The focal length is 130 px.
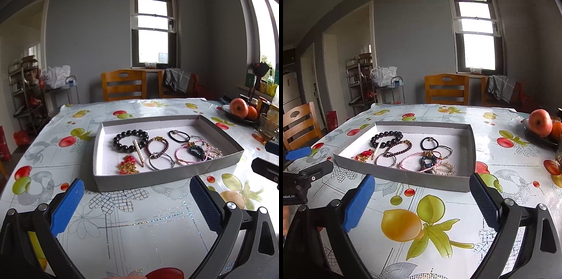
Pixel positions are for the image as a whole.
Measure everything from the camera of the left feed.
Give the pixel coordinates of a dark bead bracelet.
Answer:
[158,146]

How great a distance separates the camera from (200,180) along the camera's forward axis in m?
0.097

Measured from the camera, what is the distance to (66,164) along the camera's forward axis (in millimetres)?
245

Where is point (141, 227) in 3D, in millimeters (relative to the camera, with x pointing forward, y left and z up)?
(143, -3, -112)

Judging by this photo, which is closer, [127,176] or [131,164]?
[127,176]

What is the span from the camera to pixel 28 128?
73.58 inches

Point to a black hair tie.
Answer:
[178, 136]

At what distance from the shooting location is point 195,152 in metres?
0.267

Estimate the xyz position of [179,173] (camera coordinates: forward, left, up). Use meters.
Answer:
(0.199, -0.063, -0.055)

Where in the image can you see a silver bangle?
(161,162)

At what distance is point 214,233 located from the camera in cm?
12.2

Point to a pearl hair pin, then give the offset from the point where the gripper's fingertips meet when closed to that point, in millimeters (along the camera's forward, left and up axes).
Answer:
(139,152), offset (130, -2, 12)

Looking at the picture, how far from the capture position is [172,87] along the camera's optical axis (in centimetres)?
117.3

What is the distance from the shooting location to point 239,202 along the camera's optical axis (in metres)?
0.155

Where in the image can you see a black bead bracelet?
(130, 140)

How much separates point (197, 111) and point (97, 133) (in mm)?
433

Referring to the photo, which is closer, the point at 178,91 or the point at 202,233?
the point at 202,233

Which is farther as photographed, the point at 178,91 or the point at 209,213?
the point at 178,91

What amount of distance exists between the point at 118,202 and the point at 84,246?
0.083m

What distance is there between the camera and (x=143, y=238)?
0.421 feet

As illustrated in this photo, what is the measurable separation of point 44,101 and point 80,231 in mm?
2864

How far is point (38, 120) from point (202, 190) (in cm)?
277.0

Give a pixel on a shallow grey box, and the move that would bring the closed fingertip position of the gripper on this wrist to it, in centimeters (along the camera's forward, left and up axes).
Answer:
(179, 177), offset (7.6, -6.9, -2.4)
